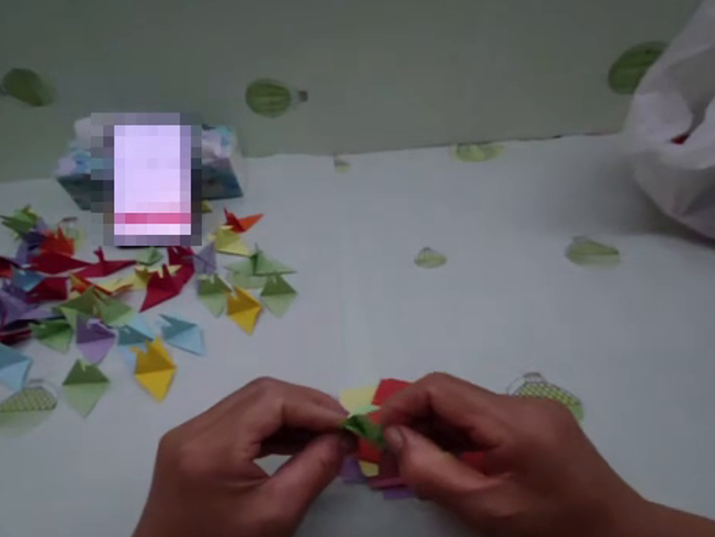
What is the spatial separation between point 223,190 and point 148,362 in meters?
0.276

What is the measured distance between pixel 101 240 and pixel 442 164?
0.378m

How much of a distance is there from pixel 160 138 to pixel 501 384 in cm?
46.3

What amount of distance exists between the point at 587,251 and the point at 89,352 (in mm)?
419

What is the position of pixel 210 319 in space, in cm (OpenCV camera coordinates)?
(-11.6, 5.4, 37.6)

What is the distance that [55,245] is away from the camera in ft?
1.492

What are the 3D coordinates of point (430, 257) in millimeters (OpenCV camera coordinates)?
(63, -11, 437)

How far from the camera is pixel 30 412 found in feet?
1.005

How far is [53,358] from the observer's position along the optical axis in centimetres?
34.8

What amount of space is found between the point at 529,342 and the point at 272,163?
40.3 cm

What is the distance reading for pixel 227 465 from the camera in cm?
17.1

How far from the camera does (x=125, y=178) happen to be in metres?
0.520

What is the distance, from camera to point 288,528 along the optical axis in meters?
0.174

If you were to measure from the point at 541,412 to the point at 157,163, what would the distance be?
491mm

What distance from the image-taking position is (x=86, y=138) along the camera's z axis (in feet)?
1.684

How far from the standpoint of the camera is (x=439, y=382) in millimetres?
195

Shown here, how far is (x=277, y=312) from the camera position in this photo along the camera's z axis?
0.376 m

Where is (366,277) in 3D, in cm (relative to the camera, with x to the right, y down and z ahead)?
(0.7, 1.1, 41.7)
